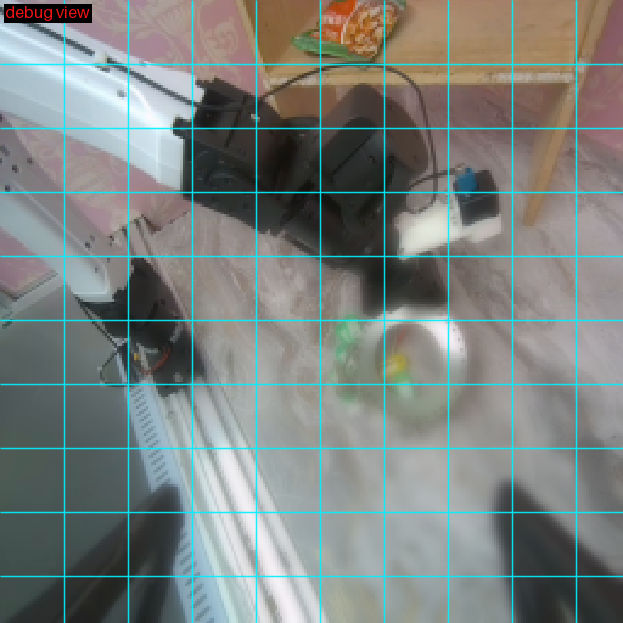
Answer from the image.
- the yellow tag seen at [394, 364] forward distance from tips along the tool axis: 0.32 meters
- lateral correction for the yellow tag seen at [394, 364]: right
